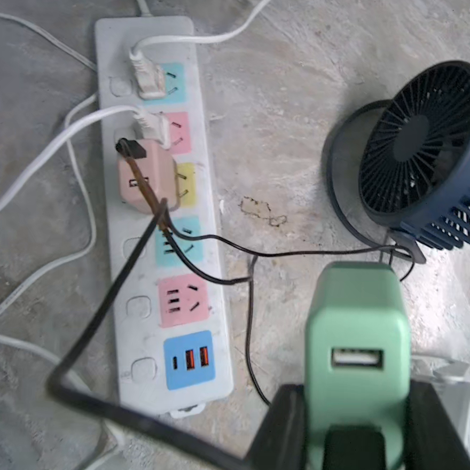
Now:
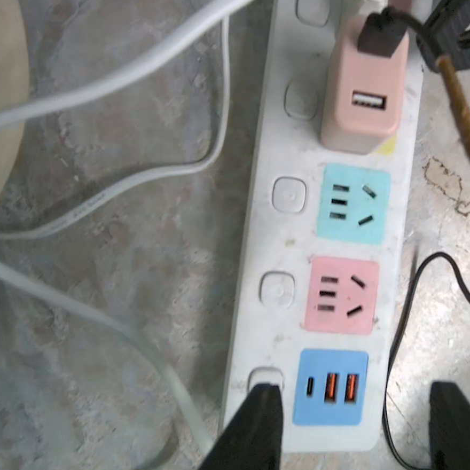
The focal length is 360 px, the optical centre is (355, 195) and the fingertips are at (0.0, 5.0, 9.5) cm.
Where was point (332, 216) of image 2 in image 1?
[165, 252]
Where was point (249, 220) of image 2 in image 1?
[112, 271]
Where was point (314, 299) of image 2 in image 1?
[165, 306]
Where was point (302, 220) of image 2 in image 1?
[146, 261]
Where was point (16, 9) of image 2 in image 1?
out of view
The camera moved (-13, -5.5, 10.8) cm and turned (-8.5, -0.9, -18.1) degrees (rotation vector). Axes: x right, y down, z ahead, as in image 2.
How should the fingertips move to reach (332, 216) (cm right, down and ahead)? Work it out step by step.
Same point in image 1: (165, 252)
Lens distortion: small
Corrected for the turn = (165, 252) rotated by (8.5, 0.9, 18.1) degrees = (172, 139)
Disparity in x = 172 - 332 = -160 px
Pixels from centre = 172 - 355 = -183 px
Depth = (focal length · move right - pixels from centre · move ahead) / disparity = (360 · (-13) - (-183) · 10.8) / (-160) = (-4680 - (-1976.4)) / (-160) = -2703.6 / (-160) = 16.9 cm
Right of the camera = (x - centre x) · depth / focal length = (332 - 355) · 16.9 / 360 = -1.1 cm
Down from the camera = (y - centre y) · depth / focal length = (216 - 195) · 16.9 / 360 = 1.0 cm
Offset = (right, down, depth) - fingertips = (-1.1, 1.0, 16.9) - (0.0, 5.0, 9.5) = (-1.1, -4.0, 7.4) cm
Between the fingers? no
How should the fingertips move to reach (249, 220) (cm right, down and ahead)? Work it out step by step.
Same point in image 1: (112, 271)
Lens distortion: small
Corrected for the turn = (112, 271) rotated by (8.5, 0.9, 18.1) degrees = (118, 140)
Disparity in x = 118 - 249 = -131 px
Pixels from centre = 118 - 355 = -237 px
Depth = (focal length · move right - pixels from centre · move ahead) / disparity = (360 · (-13) - (-237) · 10.8) / (-131) = (-4680 - (-2559.6)) / (-131) = -2120.4 / (-131) = 16.2 cm
Right of the camera = (x - centre x) · depth / focal length = (249 - 355) · 16.2 / 360 = -4.8 cm
Down from the camera = (y - centre y) · depth / focal length = (220 - 195) · 16.2 / 360 = 1.1 cm
Offset = (right, down, depth) - fingertips = (-4.8, 1.1, 16.2) - (0.0, 5.0, 9.5) = (-4.8, -3.9, 6.7) cm
Between the fingers? no
